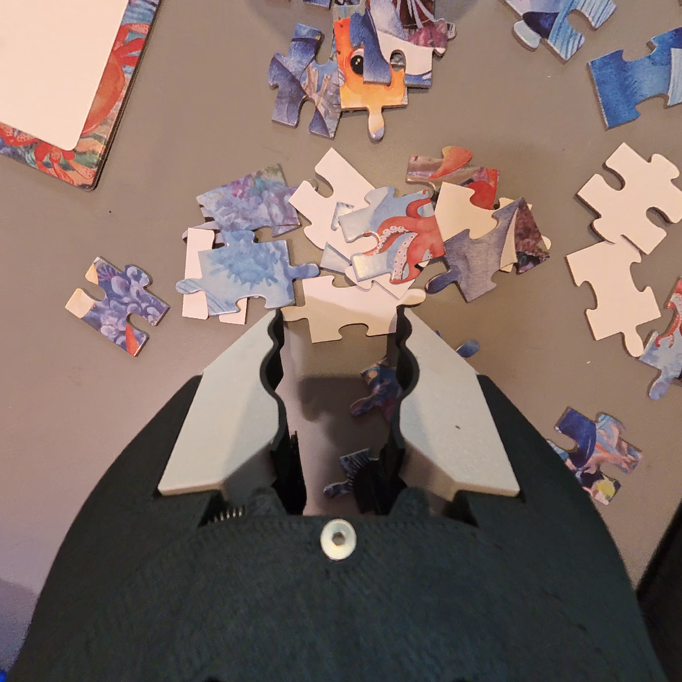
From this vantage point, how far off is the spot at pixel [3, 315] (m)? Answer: 0.158 m
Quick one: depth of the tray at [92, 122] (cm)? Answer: 15.0 cm
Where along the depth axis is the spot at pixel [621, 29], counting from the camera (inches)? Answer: 5.6 in
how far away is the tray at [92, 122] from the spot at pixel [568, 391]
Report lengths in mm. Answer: 290 mm
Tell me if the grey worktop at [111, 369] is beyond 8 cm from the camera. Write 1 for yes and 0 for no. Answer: 1
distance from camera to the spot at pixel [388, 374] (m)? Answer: 0.154 m
